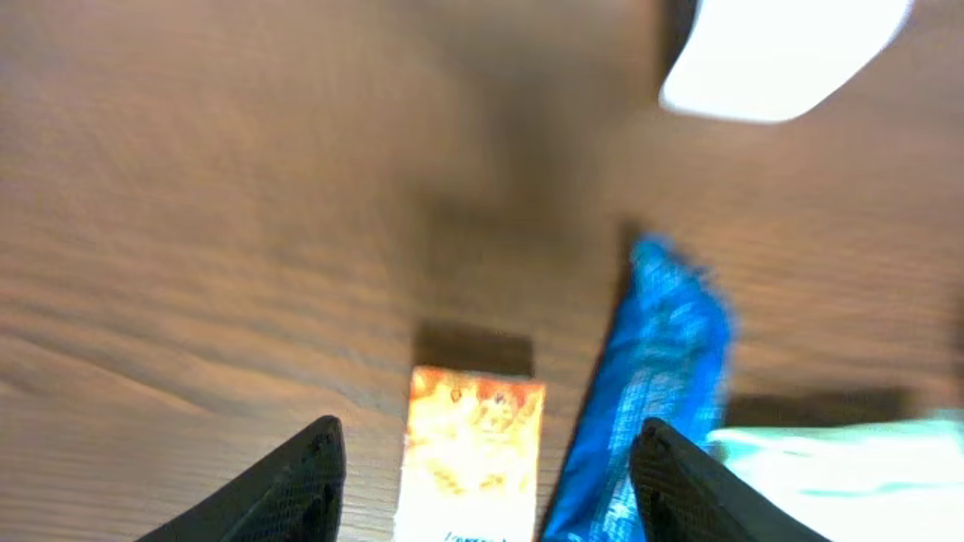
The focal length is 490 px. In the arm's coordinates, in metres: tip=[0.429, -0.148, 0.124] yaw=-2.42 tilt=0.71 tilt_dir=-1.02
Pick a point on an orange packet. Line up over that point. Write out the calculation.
Orange packet: at (467, 497)
Where the gripper would land: (446, 418)
Error right in the picture ~ 0.008 m
Error up in the picture ~ -0.030 m
Picture right, in the arm's axes = (cos(yaw), sin(yaw)) = (cos(-2.42), sin(-2.42)) = (-0.751, -0.661)
Picture up, in the arm's axes = (-sin(yaw), cos(yaw)) = (0.661, -0.751)
Move = error right * picture right + error up * picture up = 0.008 * (-0.751, -0.661) + (-0.030) * (0.661, -0.751) = (-0.026, 0.017) m
Goal = tip + move = (0.429, -0.148) + (-0.026, 0.017) = (0.403, -0.131) m
Length of the move = sqrt((-0.026)**2 + 0.017**2) = 0.031 m
Lined up before the move (within 0.02 m)? 0.031 >= 0.02, so no
